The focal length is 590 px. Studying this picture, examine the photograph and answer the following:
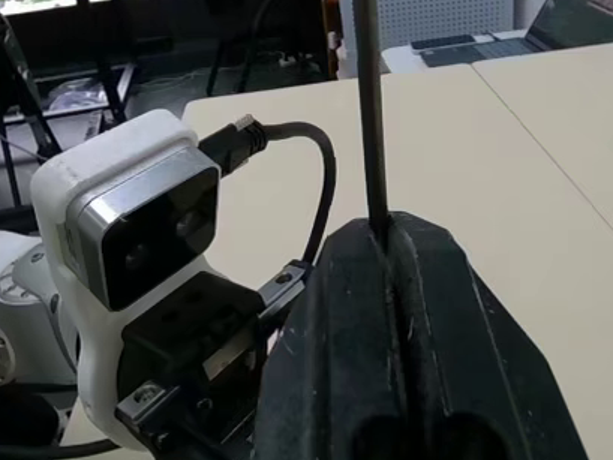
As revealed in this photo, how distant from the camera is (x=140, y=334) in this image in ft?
0.59

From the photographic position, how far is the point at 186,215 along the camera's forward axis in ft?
0.57

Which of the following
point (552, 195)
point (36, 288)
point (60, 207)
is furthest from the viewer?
point (552, 195)

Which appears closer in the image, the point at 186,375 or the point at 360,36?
the point at 360,36

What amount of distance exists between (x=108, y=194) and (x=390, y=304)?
0.10 meters

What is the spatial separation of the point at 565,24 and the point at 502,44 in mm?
116

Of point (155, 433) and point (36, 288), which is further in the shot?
point (36, 288)

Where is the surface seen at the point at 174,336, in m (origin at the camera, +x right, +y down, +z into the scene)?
(-0.039, 0.031, 0.178)

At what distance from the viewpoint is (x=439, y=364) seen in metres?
0.06

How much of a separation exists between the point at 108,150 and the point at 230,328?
2.52 inches

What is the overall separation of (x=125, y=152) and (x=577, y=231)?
373 mm

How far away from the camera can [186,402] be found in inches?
6.82

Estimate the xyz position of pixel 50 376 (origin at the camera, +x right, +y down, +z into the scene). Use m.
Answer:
(-0.108, 0.062, 0.258)

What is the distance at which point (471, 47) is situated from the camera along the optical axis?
41.50 inches

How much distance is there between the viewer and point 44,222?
0.533ft

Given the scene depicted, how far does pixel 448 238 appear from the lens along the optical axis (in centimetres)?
8.1

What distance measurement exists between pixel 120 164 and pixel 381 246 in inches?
3.76

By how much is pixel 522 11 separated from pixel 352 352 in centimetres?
134.3

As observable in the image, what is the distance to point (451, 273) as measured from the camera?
0.07 m

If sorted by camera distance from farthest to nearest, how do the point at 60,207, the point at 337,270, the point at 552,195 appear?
the point at 552,195
the point at 60,207
the point at 337,270

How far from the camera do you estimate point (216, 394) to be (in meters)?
0.18

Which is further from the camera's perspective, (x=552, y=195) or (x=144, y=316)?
(x=552, y=195)

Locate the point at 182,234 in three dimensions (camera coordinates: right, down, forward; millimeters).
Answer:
(-37, 1, 177)
